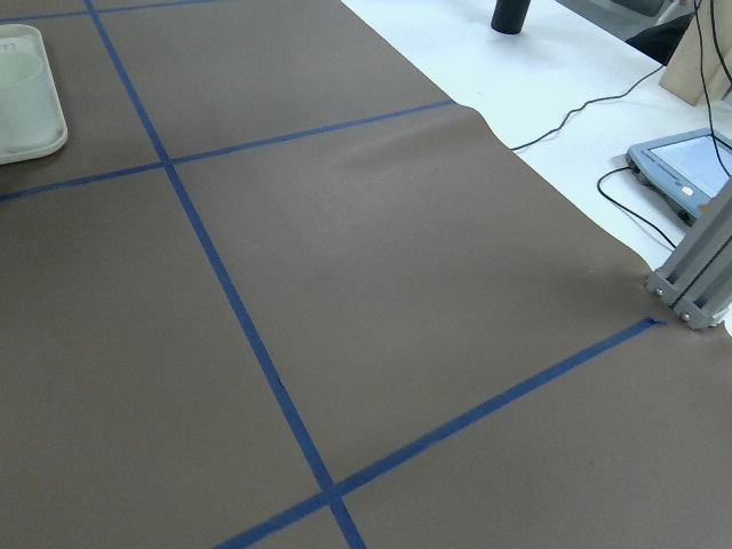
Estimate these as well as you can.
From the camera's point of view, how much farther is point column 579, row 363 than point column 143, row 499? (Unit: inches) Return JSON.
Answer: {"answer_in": 4.6}
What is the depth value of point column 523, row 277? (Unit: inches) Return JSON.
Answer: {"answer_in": 20.8}
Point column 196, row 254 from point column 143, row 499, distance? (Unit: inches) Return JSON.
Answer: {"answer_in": 8.8}
